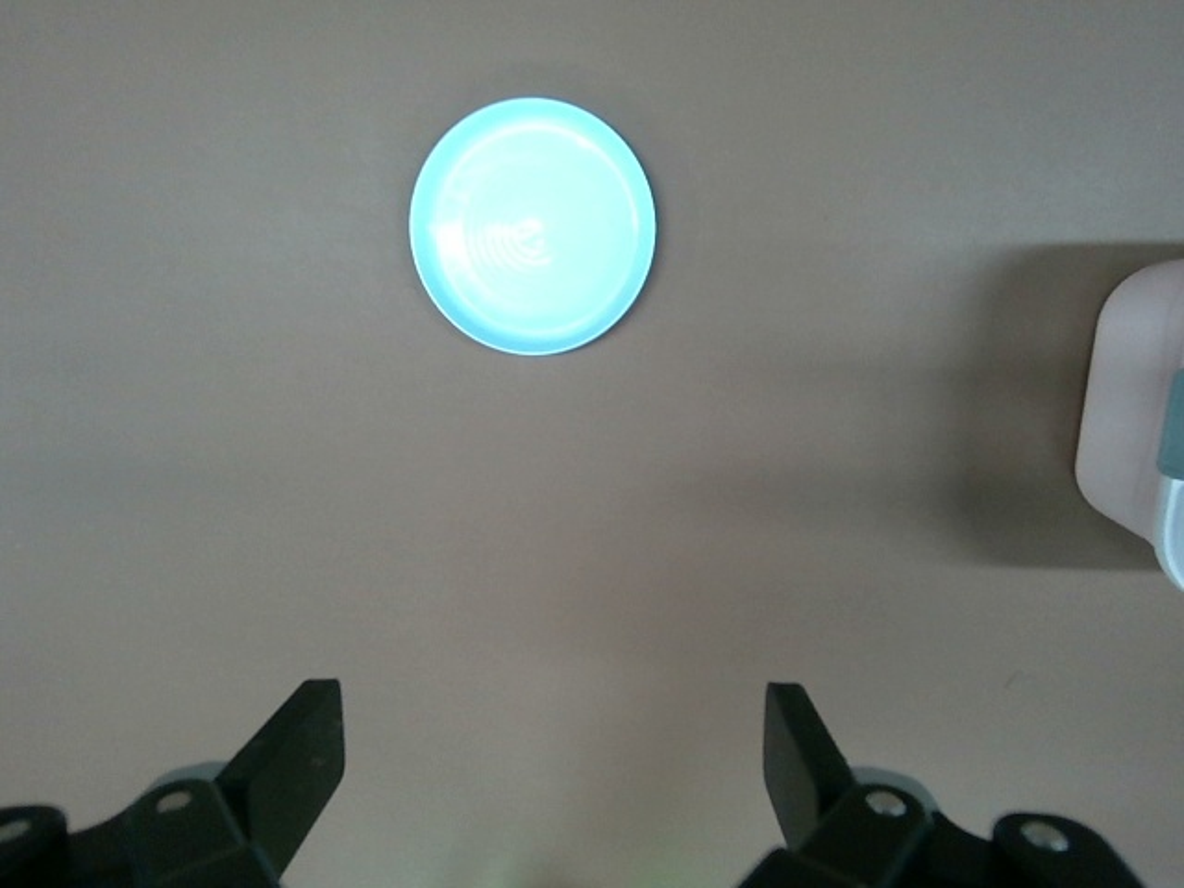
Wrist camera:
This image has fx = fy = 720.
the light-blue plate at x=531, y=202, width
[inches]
7.3 in.
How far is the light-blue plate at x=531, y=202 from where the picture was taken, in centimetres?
54.1 cm.
